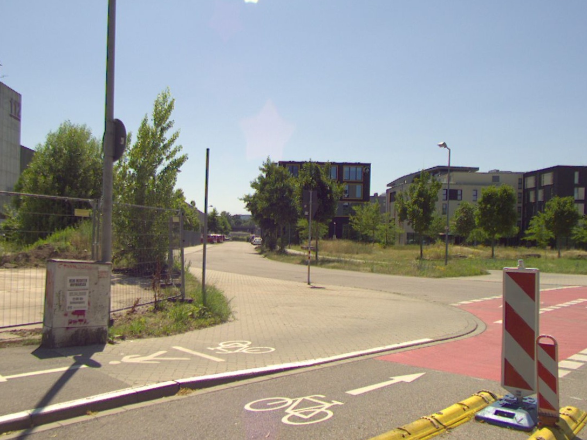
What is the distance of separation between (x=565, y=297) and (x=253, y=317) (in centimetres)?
1044

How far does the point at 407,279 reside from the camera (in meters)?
21.4

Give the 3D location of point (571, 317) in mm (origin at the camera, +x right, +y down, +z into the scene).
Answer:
(5685, 1971, 11905)

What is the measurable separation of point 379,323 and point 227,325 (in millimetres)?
2984

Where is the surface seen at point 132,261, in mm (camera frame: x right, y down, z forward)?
(-6423, 1569, 20674)

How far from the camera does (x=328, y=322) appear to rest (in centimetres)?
1000

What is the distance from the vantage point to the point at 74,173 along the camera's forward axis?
35.1 metres

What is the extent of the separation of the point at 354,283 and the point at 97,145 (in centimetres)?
2561

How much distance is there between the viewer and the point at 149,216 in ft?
59.1

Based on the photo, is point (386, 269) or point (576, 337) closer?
point (576, 337)

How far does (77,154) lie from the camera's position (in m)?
35.3

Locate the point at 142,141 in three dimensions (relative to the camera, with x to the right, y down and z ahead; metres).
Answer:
(-5.49, -2.78, 19.01)

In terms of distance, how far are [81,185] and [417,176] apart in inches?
1058

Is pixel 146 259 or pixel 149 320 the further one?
pixel 146 259

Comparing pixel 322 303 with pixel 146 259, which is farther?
pixel 146 259

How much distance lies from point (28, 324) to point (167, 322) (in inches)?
83.8

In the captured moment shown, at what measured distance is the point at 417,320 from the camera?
10.9 meters

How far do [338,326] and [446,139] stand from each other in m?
26.8

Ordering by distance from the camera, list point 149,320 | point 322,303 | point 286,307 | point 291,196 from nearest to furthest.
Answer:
point 149,320, point 286,307, point 322,303, point 291,196

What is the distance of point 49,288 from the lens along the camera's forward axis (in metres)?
6.50

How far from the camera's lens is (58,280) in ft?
21.1

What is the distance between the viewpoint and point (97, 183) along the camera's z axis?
3696cm

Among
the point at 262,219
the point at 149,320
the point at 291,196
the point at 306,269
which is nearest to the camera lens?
the point at 149,320
